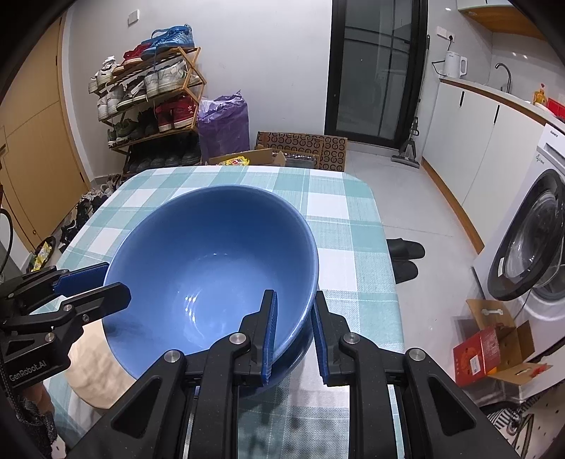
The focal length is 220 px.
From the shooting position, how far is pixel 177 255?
190 millimetres

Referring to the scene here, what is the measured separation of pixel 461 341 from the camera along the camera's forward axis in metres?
0.601

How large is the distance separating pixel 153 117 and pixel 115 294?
121.3cm

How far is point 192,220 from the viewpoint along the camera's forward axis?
0.626ft

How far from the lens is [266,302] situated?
106 millimetres

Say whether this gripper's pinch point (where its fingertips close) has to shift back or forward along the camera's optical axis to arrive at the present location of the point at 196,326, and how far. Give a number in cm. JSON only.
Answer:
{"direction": "forward", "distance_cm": 4.6}

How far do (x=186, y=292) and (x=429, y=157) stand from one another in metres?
1.974

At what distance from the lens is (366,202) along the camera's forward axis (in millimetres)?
416

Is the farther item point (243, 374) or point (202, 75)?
point (202, 75)

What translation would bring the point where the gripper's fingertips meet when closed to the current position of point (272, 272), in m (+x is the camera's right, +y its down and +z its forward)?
(-0.018, -0.013, 0.051)

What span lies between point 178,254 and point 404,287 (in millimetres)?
846

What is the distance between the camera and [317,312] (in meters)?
0.101

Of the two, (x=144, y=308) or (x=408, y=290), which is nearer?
(x=144, y=308)

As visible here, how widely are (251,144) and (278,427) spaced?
126.5cm

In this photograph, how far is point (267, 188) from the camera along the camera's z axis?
442mm

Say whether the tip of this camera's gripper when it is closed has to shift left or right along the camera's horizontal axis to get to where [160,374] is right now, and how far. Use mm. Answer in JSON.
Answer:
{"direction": "left", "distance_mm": 46}

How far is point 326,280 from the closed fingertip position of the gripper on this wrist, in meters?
0.164

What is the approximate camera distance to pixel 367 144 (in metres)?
1.665

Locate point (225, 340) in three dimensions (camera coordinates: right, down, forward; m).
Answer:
(-0.026, 0.038, 0.076)

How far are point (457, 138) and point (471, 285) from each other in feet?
3.300

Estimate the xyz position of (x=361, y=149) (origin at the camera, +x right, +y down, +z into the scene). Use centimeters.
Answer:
(60.5, -83.0, 170.8)

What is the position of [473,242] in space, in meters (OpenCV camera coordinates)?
(1.072, -0.012, 0.952)

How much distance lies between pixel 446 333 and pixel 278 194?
80.0 centimetres

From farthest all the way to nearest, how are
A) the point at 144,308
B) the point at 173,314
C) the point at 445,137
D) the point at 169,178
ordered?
1. the point at 445,137
2. the point at 169,178
3. the point at 173,314
4. the point at 144,308

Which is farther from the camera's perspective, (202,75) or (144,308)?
(202,75)

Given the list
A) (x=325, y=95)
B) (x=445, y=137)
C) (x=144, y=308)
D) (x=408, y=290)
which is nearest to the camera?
(x=144, y=308)

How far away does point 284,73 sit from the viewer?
2.753 ft
